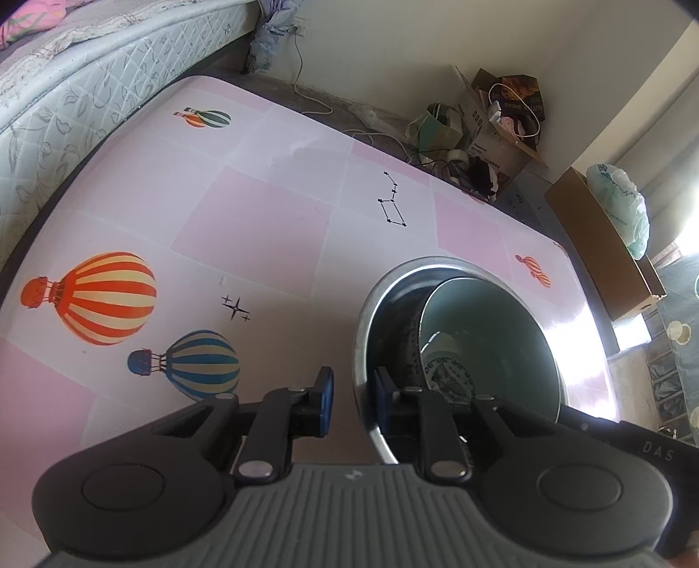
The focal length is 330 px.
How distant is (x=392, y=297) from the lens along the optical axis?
17.3cm

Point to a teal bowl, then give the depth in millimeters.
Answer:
[493,332], 199 millimeters

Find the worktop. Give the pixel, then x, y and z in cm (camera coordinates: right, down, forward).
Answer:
[262,209], at (-6.7, -6.6, 23.1)

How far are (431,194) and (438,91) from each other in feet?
4.49

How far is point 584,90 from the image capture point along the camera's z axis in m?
0.86

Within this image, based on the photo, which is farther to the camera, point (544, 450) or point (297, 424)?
point (297, 424)

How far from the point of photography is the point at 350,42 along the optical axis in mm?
1169

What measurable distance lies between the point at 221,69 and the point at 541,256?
1559mm

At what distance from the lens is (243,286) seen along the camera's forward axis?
0.19 m

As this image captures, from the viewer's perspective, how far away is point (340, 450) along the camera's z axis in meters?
0.17

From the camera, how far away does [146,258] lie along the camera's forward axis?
17.4 cm

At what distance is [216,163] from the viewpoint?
238 mm

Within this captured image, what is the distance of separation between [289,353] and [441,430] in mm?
124

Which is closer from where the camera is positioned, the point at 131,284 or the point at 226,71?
the point at 131,284

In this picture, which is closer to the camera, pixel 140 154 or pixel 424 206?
pixel 140 154

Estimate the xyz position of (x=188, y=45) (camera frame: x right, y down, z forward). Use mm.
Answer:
(-438, -679, 593)

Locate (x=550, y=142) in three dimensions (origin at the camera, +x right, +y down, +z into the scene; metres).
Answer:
(0.830, -0.657, 1.067)

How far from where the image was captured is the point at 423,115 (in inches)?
51.05

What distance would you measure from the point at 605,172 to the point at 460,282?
0.81 m
